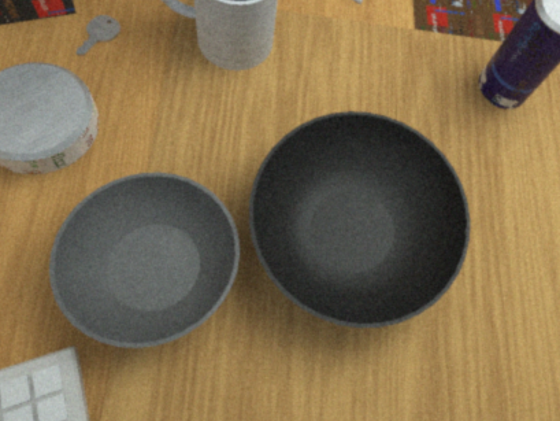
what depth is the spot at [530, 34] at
446 millimeters
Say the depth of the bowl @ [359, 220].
496 millimeters
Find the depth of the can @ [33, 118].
475 millimeters
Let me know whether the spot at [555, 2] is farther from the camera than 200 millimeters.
yes
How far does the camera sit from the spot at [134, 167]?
506 millimeters
